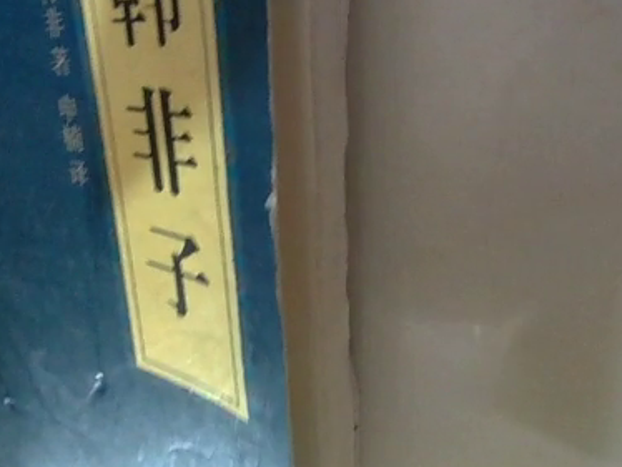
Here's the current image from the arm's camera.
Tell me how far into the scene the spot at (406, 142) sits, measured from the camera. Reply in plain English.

9.9 centimetres from the camera.

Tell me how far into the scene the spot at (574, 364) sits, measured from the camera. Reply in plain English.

9.7 centimetres from the camera.

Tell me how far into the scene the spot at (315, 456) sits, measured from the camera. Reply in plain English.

11.6 centimetres from the camera.

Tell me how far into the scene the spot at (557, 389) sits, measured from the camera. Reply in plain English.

10.0 centimetres from the camera.

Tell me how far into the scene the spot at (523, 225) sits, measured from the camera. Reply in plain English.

9.5 centimetres from the camera.

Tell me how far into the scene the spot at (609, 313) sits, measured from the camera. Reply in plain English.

9.3 centimetres from the camera.

